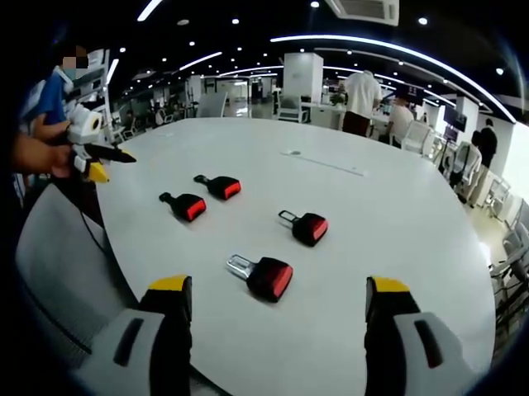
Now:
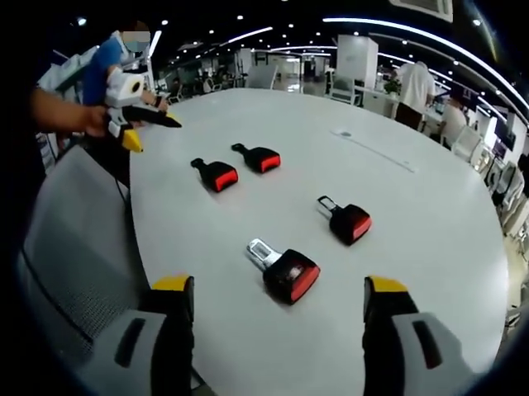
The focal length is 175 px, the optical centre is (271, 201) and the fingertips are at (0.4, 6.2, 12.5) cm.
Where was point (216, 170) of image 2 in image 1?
[185, 201]
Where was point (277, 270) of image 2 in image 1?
[257, 276]
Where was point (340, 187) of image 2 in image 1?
[297, 200]
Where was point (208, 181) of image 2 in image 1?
[180, 212]
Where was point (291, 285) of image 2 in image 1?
[272, 285]
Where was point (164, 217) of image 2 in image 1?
[144, 249]
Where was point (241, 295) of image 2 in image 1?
[231, 303]
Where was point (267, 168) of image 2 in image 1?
[230, 195]
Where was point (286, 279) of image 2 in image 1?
[267, 282]
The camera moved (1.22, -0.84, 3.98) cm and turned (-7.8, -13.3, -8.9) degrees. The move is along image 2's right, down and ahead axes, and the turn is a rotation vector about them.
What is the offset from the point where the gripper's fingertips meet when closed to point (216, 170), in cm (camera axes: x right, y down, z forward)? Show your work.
Same point in image 1: (185, 201)
Lens distortion: too large to triangulate
Depth by eye ≈ 29.6 cm
Right of the camera ≈ -9.8 cm
Down from the camera ≈ -5.6 cm
From the fingertips = (right, down, depth) - fingertips = (-9.8, -5.6, 29.6) - (0.4, 6.2, 12.5) = (-10.2, -11.8, 17.1) cm
Would the fingertips close on that exact spot? no
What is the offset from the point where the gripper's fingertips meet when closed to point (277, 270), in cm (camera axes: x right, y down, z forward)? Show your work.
Same point in image 1: (257, 276)
Lens distortion: too large to triangulate
Depth by eye ≈ 16.9 cm
Right of the camera ≈ 0.6 cm
Down from the camera ≈ 7.0 cm
From the fingertips = (right, down, depth) - fingertips = (0.6, 7.0, 16.9) - (0.4, 6.2, 12.5) = (0.2, 0.8, 4.4) cm
Would the fingertips close on that exact spot? no
